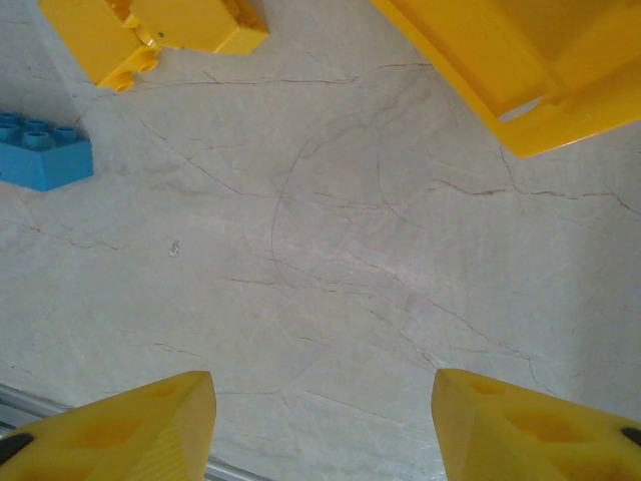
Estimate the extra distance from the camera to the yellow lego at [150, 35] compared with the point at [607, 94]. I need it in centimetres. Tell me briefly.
Roughly 4 centimetres.
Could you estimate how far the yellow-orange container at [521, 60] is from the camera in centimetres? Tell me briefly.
About 11 centimetres.
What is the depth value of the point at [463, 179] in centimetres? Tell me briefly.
Estimated at 17 centimetres.
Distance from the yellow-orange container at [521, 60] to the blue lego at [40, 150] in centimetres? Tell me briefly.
The distance is about 19 centimetres.
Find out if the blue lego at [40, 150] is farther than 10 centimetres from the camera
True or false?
true
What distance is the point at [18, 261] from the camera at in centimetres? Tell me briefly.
Around 24 centimetres.
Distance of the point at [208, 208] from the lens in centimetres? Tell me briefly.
Maybe 20 centimetres.
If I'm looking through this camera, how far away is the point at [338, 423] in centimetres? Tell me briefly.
Maybe 24 centimetres.
